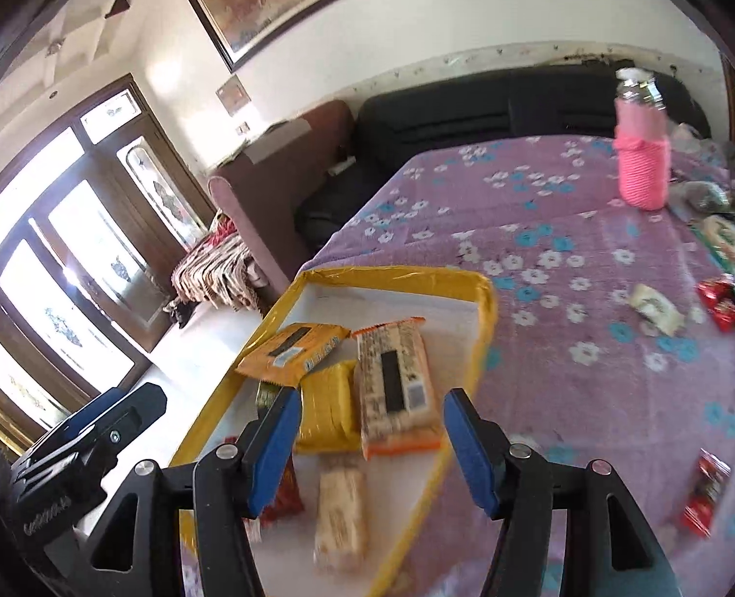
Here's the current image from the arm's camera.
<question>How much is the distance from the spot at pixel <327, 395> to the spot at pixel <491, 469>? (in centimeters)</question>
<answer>18.4 centimetres</answer>
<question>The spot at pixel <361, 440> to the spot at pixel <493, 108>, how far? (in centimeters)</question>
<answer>145.0 centimetres</answer>
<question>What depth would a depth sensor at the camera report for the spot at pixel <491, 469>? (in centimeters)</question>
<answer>6.3 centimetres</answer>
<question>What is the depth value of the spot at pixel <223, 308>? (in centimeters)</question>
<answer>225.7 centimetres</answer>
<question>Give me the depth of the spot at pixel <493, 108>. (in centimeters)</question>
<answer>109.0 centimetres</answer>
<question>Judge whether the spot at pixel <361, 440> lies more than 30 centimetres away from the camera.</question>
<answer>no</answer>
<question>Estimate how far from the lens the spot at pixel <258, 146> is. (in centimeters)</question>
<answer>118.2 centimetres</answer>
